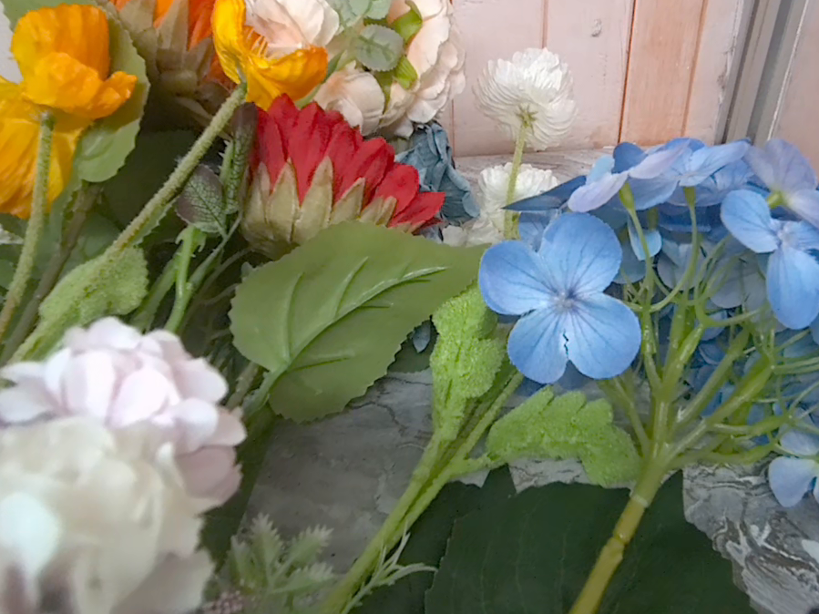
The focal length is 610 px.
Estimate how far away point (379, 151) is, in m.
0.228
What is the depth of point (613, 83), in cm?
48.1
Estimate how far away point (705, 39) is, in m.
0.472
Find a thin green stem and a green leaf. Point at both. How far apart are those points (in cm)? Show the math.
Thin green stem: at (46, 130), depth ≈ 19.9 cm
Green leaf: at (326, 312), depth ≈ 21.4 cm
Offset in the image plane ≈ 10.4 cm
Depth offset = 21.4 − 19.9 = 1.5 cm
Straight-line distance = √(offset in the image plane² + depth offset²) = √(10.4² + 1.5²) = 10.5 cm
